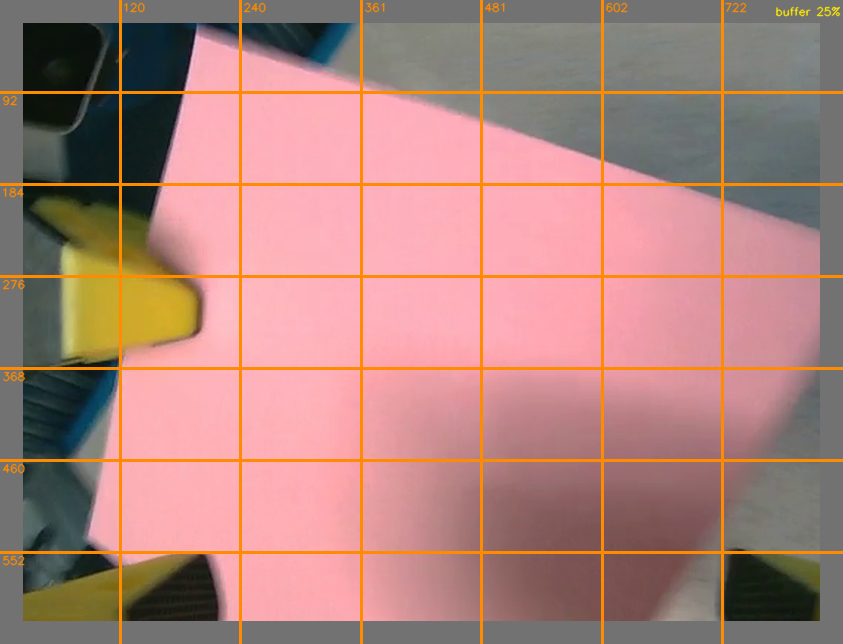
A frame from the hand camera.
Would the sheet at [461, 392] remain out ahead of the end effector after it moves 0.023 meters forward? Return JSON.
{"estimate": true}
